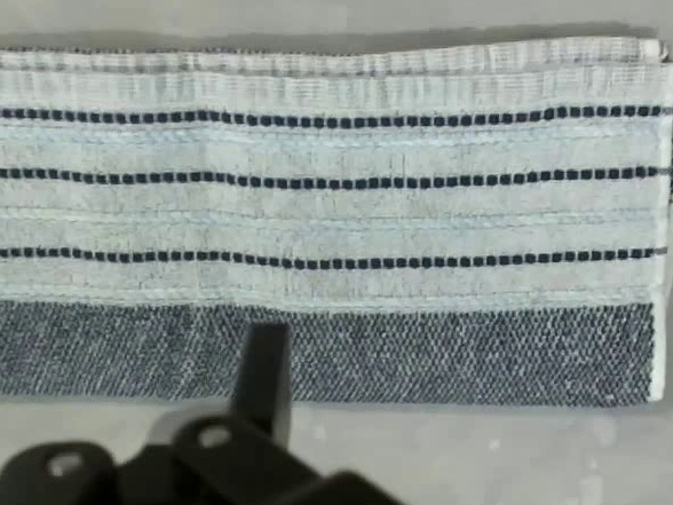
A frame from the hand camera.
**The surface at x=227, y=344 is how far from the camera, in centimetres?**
41.3 cm

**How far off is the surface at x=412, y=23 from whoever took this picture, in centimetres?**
36.7 cm

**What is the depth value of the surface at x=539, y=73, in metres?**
0.353 m

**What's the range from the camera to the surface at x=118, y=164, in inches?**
15.0 in

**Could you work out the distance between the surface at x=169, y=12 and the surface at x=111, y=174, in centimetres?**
7.7 cm

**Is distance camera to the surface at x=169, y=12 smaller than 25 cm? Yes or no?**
no

